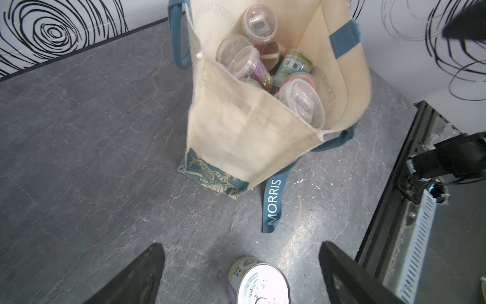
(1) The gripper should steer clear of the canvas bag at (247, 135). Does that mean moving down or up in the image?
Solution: Down.
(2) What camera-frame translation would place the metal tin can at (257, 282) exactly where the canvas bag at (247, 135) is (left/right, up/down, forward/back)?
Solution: 15 millimetres to the left, 178 millimetres up and 44 millimetres back.
